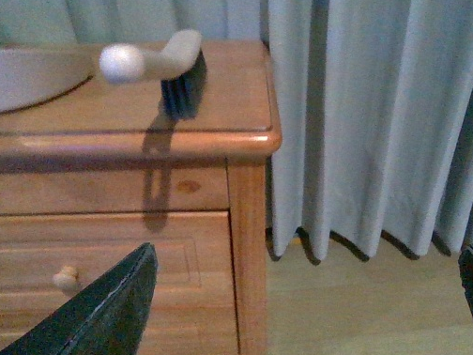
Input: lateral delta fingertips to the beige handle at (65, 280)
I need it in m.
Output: left by 0.245 meters
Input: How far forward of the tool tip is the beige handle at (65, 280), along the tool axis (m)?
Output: 0.225 meters
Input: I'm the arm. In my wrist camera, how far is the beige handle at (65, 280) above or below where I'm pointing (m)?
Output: down by 0.242 meters
